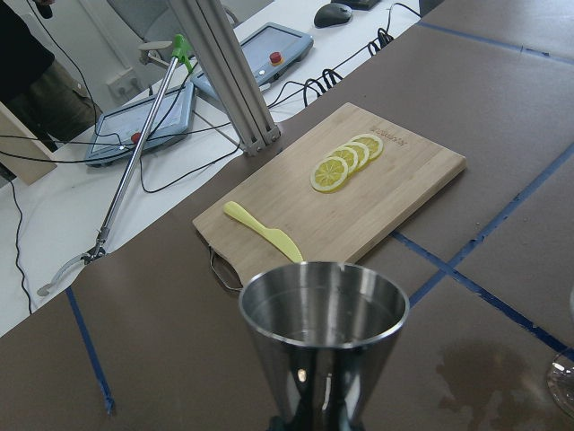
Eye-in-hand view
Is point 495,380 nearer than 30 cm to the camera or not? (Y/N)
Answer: N
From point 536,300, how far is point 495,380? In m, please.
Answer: Estimated: 0.096 m.
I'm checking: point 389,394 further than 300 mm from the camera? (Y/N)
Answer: Y
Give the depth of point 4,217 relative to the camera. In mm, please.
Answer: The camera is 1064 mm from point 4,217.
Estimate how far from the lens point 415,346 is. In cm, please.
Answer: Roughly 43.3 cm from the viewpoint.
